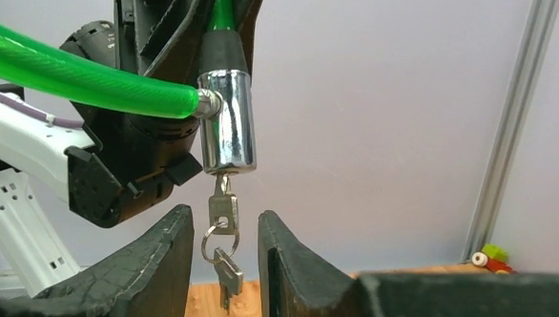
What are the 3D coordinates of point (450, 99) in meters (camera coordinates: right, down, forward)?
(0.326, -0.112, 0.820)

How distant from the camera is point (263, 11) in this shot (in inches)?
26.77

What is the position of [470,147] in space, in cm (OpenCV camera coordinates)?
(38.5, -2.2, 86.7)

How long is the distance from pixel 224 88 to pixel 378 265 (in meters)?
0.83

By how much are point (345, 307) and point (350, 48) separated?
73.6 centimetres

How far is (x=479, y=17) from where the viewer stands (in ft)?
2.55

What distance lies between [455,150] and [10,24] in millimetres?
830

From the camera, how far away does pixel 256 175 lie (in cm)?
77.4

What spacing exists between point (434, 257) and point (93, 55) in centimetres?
86.1

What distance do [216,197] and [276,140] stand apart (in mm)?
605

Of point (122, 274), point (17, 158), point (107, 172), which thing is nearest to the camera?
point (122, 274)

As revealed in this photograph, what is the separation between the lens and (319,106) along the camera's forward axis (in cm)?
75.8

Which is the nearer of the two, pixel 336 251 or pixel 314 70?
pixel 314 70

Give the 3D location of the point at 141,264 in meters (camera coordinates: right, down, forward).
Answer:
(-0.031, 0.023, 0.088)

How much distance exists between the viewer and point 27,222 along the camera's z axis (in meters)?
0.43

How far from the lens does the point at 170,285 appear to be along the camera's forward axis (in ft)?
0.34

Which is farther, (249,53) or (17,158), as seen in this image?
(17,158)

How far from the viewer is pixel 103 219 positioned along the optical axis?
12.61 inches

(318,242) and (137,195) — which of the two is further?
(318,242)

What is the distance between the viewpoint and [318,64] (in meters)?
0.73

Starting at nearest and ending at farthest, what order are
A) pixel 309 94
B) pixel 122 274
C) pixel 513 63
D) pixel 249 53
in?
pixel 122 274, pixel 249 53, pixel 309 94, pixel 513 63

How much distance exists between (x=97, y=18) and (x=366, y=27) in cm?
44.8

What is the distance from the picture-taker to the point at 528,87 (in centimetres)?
82.4
